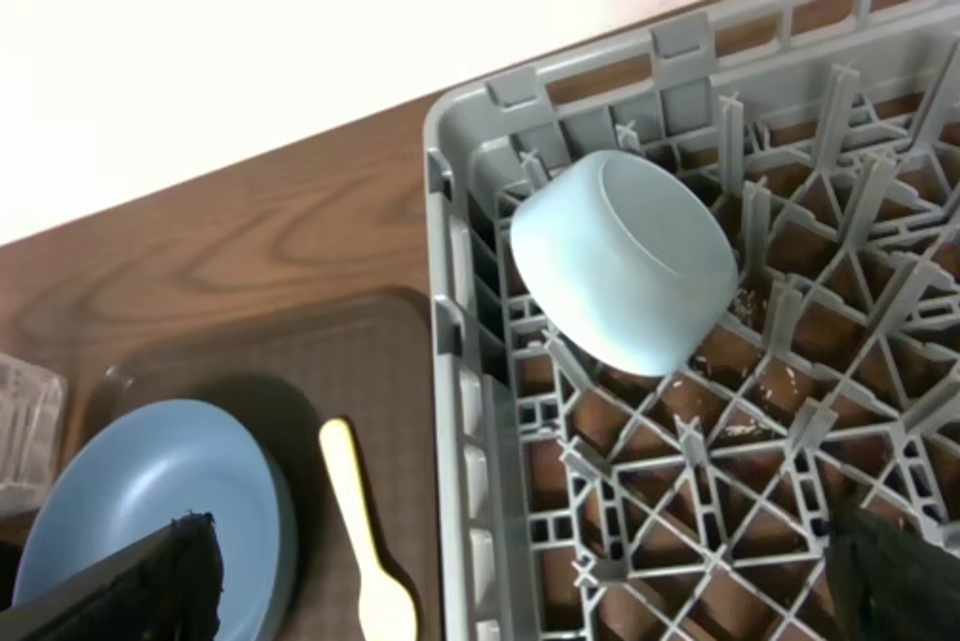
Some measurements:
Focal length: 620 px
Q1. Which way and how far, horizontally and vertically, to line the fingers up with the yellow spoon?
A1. left: 7.4 cm, down: 21.8 cm

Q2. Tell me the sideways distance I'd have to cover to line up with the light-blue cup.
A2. right: 5.0 cm

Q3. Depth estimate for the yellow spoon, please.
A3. ~35.6 cm

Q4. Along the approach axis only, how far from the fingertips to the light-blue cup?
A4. ~19.9 cm

